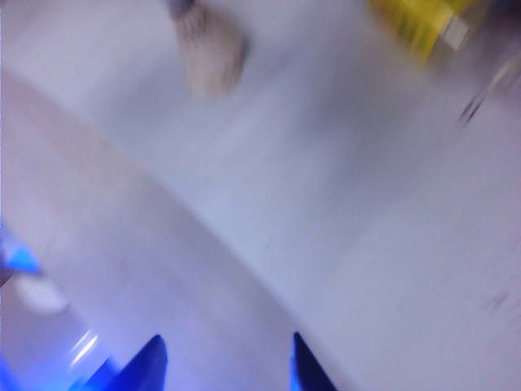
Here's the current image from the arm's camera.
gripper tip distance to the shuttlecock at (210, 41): 28.4 cm
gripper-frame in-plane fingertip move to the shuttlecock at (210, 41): left: 4.4 cm, up: 2.7 cm
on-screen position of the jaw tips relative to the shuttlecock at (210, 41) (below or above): below
